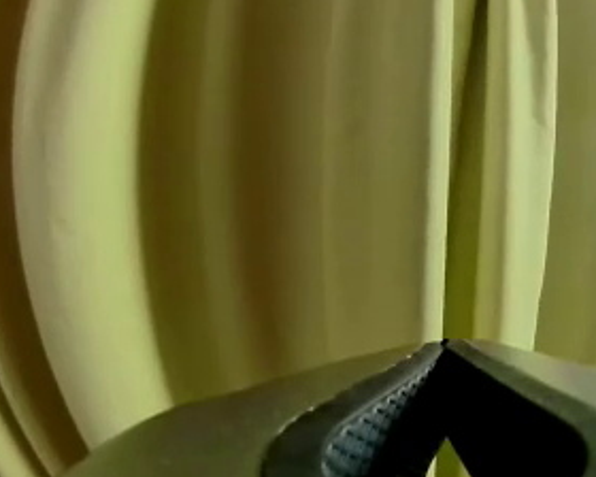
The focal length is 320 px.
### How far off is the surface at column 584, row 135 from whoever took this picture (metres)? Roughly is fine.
Depth: 0.33 m.

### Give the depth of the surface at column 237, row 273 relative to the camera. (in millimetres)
Somewhere near 428 mm.

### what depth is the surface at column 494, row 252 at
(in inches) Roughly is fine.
Somewhere near 13 in.

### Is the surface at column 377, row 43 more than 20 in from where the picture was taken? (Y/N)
N

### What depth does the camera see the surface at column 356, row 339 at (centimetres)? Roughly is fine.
Its depth is about 38 cm.

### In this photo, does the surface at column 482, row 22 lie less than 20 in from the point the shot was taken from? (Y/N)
Y

